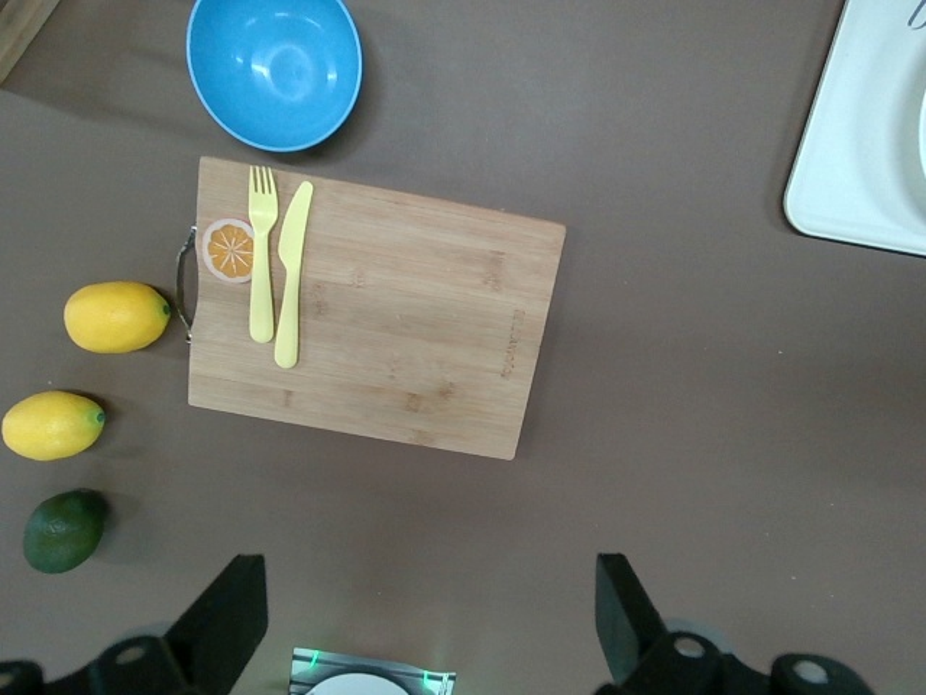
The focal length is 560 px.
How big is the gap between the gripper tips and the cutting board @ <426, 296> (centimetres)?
~37.5 cm
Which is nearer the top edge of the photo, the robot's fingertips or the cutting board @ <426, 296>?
the cutting board @ <426, 296>
